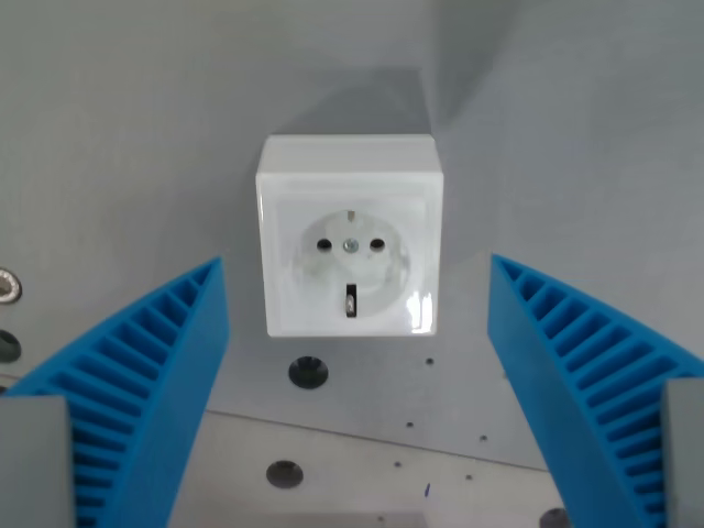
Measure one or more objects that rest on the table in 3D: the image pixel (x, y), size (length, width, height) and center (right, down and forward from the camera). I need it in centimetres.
1. white power socket: [350, 226], [6.1, 6.0, 4.9], [0.0, -1.3, 24.4] cm

